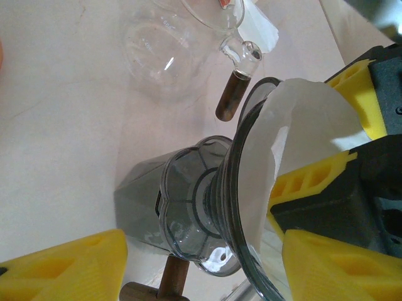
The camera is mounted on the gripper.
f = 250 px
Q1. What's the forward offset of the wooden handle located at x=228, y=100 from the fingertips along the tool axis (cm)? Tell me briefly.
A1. Approximately 19.1 centimeters.

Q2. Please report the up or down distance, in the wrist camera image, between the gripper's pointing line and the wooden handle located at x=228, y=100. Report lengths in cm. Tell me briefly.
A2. Target offset 0.6 centimeters up.

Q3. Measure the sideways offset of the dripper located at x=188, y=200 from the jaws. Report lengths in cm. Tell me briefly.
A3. Around 1.0 centimeters to the left.

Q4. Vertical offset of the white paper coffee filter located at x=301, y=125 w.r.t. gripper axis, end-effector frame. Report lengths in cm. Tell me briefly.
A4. Approximately 3.2 centimeters up.

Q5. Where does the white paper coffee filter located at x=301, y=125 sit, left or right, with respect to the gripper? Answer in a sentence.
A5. That's right.

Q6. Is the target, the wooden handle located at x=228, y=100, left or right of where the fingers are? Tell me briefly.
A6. Right.

